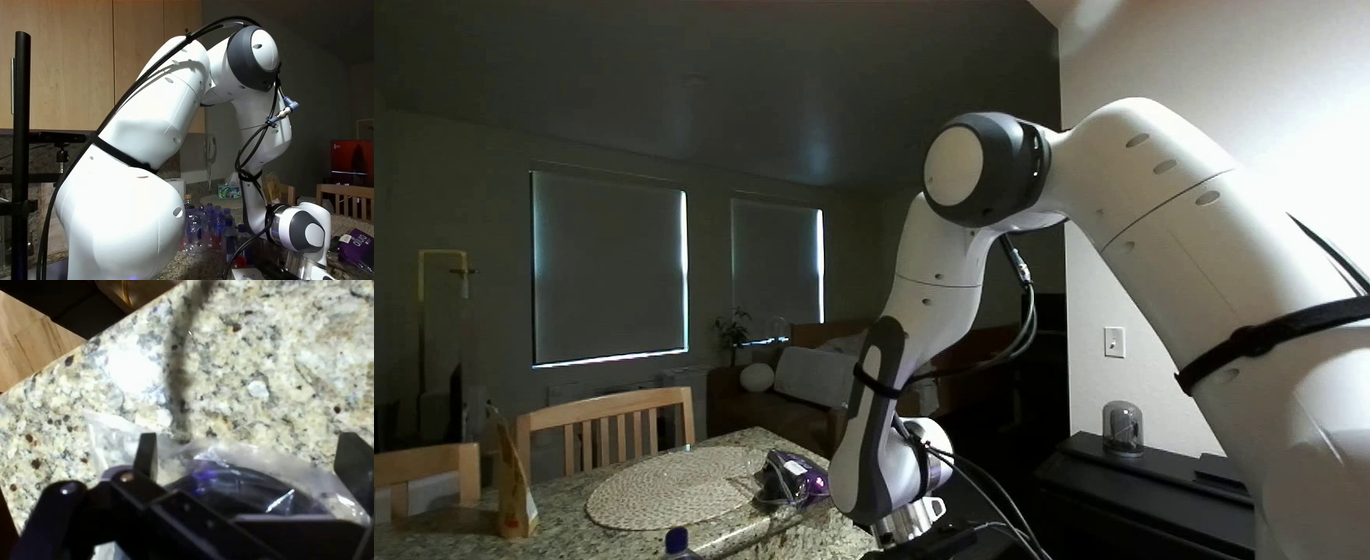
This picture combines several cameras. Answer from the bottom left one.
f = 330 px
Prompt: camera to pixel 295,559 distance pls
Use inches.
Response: 3.2 in.

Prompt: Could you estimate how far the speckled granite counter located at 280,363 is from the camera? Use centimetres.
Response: 18.2 cm.

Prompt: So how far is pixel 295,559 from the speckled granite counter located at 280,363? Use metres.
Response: 0.122 m.

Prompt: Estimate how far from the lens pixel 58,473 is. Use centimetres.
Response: 21.6 cm.

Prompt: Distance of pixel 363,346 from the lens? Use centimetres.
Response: 17.1 cm.

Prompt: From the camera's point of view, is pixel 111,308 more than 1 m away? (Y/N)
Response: N.

